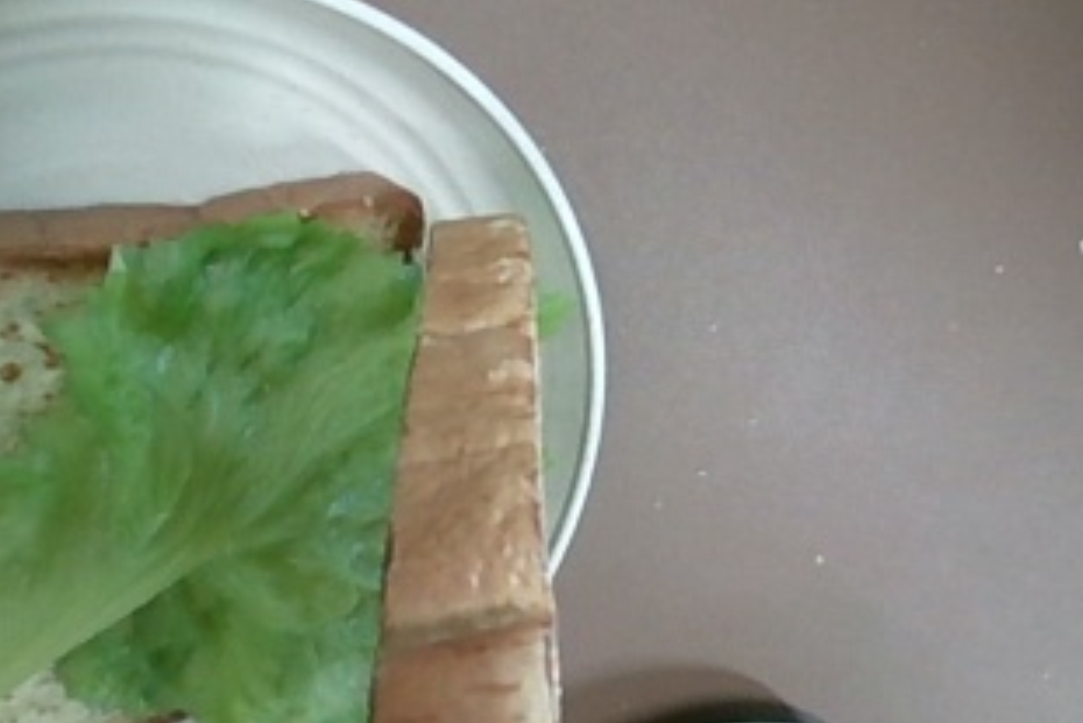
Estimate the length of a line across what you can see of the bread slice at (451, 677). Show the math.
Physical size ≈ 1.9 cm
Edges: (375, 677), (557, 677)
Size in the image = 557 − 375 = 182 px
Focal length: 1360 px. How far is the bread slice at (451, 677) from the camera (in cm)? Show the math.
Depth = focal length × physical size / size in the image = 1360 × 1.9 / 182 = 14.2 cm
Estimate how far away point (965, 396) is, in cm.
41.7
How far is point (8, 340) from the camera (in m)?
0.24
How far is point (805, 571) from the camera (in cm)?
41.2
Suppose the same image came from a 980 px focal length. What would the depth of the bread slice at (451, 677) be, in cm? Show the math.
Depth = focal length × physical size / size in the image = 980 × 1.9 / 182 = 10.2 cm
